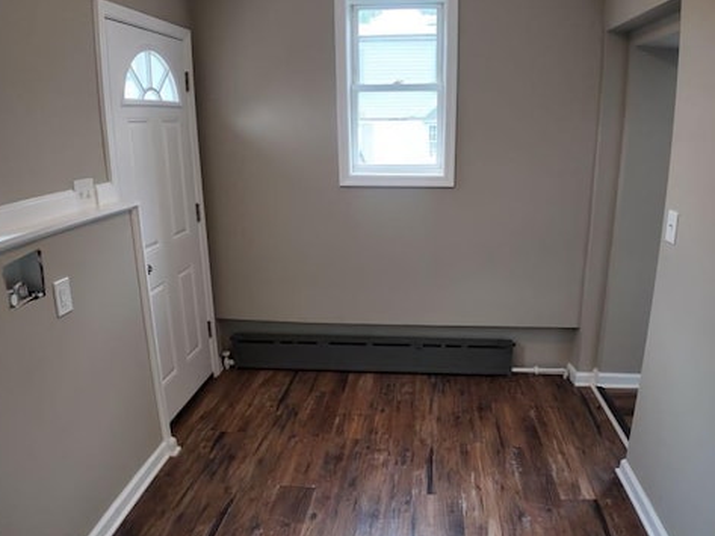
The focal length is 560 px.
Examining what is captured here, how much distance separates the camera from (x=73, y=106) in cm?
222

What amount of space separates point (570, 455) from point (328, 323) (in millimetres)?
1679

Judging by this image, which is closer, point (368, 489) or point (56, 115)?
point (56, 115)

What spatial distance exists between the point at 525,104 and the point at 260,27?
5.21 ft

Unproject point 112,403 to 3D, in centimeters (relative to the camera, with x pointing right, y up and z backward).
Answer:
(-101, -56, -235)

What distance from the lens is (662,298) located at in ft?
7.02

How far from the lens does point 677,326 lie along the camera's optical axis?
2007 mm

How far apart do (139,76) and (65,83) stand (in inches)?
23.4

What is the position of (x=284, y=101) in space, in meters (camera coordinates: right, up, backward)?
(-0.43, 0.98, -3.32)

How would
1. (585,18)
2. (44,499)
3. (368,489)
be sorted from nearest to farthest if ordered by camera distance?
1. (44,499)
2. (368,489)
3. (585,18)

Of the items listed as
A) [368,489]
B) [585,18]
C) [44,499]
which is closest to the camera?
[44,499]

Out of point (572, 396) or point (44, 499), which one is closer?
point (44, 499)

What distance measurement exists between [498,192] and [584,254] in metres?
0.65

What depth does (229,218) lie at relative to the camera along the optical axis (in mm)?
3532

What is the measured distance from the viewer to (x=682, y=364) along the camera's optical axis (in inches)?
77.3

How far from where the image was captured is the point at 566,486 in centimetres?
247

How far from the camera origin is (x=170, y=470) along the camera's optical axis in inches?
106

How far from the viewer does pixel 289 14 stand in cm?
320

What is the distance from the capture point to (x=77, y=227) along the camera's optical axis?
210cm

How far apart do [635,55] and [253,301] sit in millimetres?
2666

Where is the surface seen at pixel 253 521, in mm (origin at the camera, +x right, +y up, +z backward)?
(-428, -1050, -2323)

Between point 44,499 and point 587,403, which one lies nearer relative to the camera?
point 44,499

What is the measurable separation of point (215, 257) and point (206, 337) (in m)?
0.51
